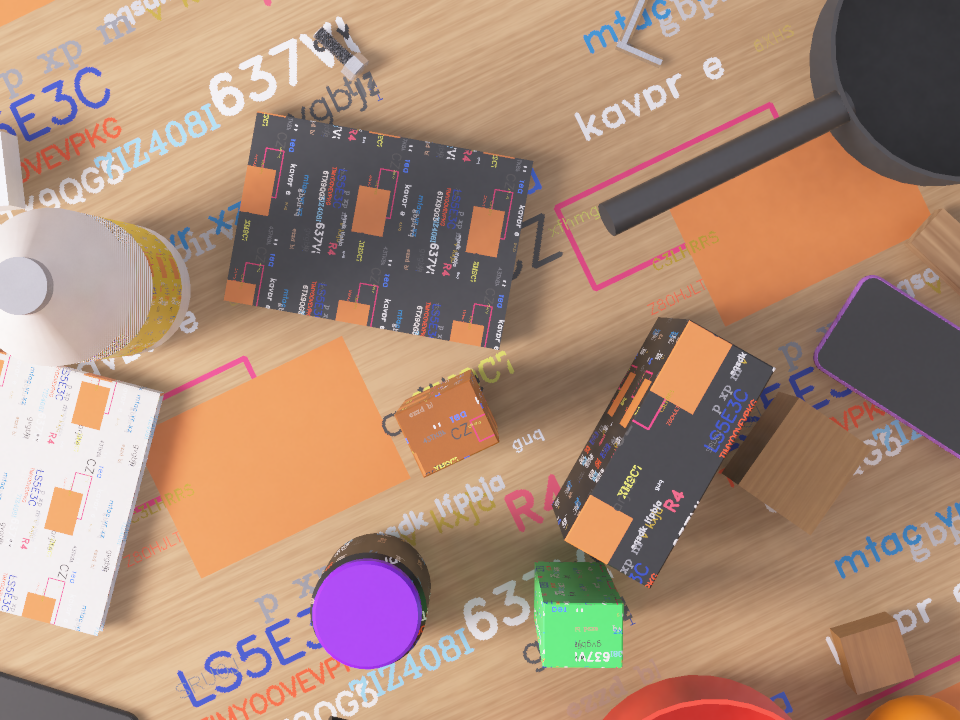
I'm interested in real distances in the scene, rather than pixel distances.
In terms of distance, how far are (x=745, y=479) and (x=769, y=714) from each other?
0.485 feet

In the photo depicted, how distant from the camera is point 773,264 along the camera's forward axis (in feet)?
4.396

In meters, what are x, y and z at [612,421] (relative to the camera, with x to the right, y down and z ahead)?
(0.083, 0.038, 1.251)

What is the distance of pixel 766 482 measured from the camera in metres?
1.257

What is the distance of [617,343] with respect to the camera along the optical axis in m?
1.341

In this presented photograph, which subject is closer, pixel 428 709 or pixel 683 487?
pixel 683 487

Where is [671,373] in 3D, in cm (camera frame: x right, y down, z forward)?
(10.9, 0.8, 113.9)

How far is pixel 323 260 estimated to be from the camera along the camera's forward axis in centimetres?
131.7

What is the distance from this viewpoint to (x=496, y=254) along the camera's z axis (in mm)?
1317

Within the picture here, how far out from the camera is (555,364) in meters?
1.342

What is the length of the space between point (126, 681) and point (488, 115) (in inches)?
17.78

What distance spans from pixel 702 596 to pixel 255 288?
0.363 metres

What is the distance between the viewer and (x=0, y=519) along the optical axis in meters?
1.325

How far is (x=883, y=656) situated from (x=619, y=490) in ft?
0.905

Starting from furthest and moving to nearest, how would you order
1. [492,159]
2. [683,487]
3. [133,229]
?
1. [492,159]
2. [133,229]
3. [683,487]

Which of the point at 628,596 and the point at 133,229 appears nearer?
the point at 133,229

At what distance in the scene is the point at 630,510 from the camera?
3.745ft

